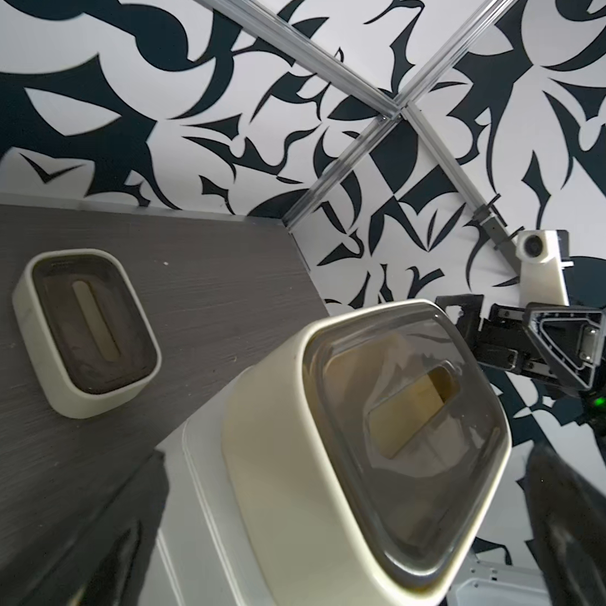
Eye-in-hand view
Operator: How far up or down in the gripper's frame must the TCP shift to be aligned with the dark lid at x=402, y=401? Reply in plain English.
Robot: You'd move 6.8 cm down.
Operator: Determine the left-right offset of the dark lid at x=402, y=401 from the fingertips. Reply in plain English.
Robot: 3.6 cm to the right or so.
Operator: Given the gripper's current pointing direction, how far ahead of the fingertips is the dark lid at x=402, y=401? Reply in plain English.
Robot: The dark lid at x=402, y=401: 8.7 cm.
